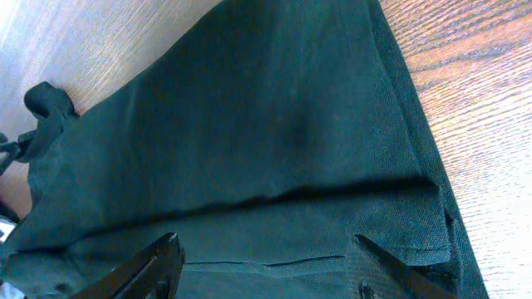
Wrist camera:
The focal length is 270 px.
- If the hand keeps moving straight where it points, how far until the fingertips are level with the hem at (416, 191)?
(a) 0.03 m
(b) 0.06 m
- (b)
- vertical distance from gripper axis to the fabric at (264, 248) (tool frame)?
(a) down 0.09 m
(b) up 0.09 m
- (a)
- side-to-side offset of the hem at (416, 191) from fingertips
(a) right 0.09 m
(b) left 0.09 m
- (a)
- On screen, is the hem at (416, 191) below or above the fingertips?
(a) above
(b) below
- (a)
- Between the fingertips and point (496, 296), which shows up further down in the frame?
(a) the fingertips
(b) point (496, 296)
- (b)
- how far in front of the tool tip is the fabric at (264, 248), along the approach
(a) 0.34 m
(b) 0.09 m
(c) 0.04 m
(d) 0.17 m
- (b)
